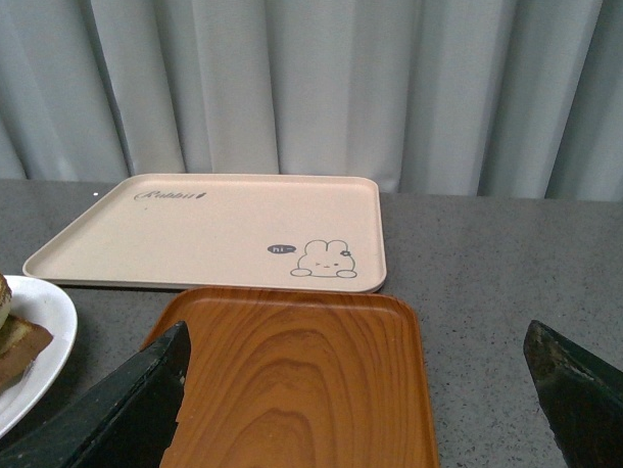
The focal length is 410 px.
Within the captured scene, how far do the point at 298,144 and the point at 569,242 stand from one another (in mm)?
375

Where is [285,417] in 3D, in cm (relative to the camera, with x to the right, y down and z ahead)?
(-1.8, 12.9, 28.4)

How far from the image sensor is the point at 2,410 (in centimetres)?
28.7

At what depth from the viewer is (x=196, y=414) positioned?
0.944 feet

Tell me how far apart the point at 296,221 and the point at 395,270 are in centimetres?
15.1

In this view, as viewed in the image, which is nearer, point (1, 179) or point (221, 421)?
point (221, 421)

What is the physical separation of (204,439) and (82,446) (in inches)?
9.28

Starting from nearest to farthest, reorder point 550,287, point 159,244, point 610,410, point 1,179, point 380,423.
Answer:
point 610,410, point 380,423, point 550,287, point 159,244, point 1,179

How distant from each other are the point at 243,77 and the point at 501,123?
14.39 inches

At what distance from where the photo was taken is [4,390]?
302 millimetres

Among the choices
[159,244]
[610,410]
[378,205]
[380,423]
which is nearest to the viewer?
[610,410]

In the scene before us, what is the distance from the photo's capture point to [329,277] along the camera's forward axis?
0.42m

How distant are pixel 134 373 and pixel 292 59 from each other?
0.52 meters

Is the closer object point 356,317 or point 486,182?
point 356,317

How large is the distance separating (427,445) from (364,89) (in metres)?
0.43

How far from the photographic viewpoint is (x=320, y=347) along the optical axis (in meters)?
0.34

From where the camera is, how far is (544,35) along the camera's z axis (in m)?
0.50

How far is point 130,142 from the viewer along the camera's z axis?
60.0 cm

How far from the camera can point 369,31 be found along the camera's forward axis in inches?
19.59

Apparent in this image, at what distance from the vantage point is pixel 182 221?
532 millimetres

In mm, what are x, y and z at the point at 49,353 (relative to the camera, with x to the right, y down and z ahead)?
(-199, 91, 308)

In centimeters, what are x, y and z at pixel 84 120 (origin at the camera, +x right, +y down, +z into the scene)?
(-33.2, -16.6, 59.5)

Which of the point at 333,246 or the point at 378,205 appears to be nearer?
the point at 333,246
